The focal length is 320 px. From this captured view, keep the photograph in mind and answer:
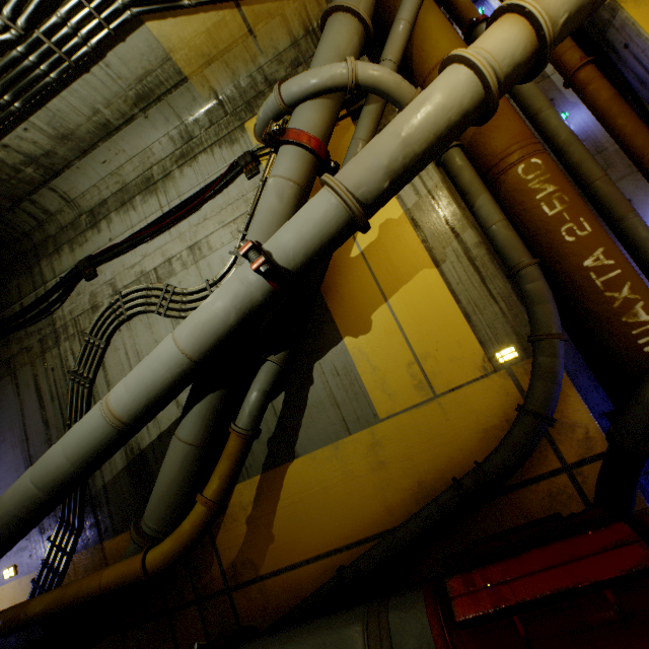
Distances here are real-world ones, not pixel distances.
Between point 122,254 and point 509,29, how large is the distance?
526cm

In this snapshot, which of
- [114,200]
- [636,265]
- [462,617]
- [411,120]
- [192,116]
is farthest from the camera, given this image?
[114,200]

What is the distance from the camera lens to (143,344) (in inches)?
182

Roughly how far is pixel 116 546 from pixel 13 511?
1498 millimetres

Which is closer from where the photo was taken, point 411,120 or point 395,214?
point 411,120

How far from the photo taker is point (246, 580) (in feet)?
12.4

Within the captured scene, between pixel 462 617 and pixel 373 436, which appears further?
pixel 373 436

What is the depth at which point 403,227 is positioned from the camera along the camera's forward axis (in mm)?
3842

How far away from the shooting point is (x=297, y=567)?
3.64m

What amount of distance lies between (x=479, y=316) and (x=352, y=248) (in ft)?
5.38

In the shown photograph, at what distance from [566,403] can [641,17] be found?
4.16 meters

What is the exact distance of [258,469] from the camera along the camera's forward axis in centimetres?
392

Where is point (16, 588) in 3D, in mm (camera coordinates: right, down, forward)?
(-4412, 3787, 4652)

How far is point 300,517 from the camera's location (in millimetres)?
3703

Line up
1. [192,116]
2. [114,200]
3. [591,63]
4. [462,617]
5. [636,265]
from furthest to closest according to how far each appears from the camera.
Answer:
1. [114,200]
2. [192,116]
3. [591,63]
4. [636,265]
5. [462,617]

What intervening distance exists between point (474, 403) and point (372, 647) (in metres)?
2.19

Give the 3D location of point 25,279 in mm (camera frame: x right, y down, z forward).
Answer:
(-5047, -763, 5484)

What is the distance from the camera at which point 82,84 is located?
407cm

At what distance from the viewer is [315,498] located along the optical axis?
3686 mm

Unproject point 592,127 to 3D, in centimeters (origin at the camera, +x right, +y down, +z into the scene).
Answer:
(318, -234, 385)

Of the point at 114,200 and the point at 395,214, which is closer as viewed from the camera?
the point at 395,214

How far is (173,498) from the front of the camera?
3.38m

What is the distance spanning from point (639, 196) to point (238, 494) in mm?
5749
